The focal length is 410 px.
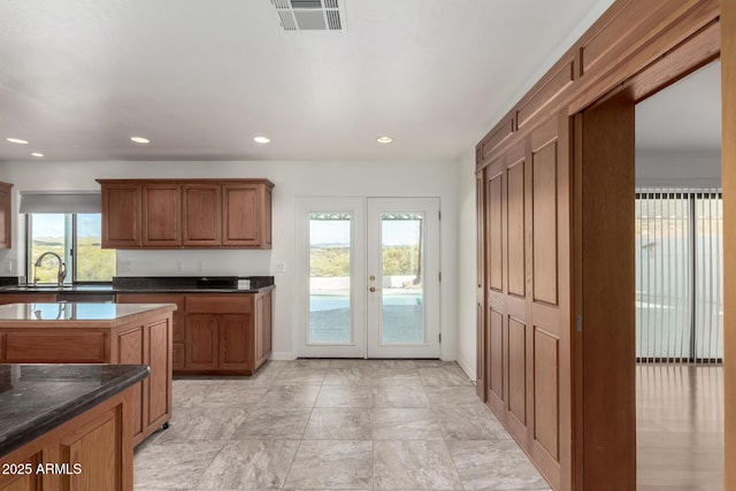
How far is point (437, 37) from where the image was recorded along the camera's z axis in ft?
7.10

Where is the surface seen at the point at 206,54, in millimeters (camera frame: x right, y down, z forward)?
(-927, -1096, 2363)

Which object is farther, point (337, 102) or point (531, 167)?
point (337, 102)

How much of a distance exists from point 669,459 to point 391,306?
308 cm

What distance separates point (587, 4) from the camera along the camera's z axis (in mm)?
1883

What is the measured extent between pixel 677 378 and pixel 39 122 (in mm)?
6731

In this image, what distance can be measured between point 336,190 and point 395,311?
1682mm

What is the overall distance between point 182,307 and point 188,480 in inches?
91.5

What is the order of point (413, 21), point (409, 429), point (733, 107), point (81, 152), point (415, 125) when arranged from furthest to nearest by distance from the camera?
point (81, 152) > point (415, 125) > point (409, 429) > point (413, 21) > point (733, 107)

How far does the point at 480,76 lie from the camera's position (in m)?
2.65

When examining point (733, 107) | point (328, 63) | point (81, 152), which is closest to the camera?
point (733, 107)

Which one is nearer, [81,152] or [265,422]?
[265,422]

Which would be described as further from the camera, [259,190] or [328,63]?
[259,190]

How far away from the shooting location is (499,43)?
2.23 meters

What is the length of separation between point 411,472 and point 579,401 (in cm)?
107

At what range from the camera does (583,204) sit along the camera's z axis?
6.78ft

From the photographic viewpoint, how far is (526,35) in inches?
84.7

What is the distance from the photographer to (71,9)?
1906 millimetres

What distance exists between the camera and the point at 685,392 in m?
3.94

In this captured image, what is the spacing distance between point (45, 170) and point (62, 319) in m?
3.73

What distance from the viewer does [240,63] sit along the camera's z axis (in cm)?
249

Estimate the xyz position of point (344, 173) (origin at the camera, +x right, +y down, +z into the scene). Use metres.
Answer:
(-0.30, -0.91, 5.16)

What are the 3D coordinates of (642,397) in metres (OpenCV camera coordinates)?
(2.53, 1.40, 3.80)
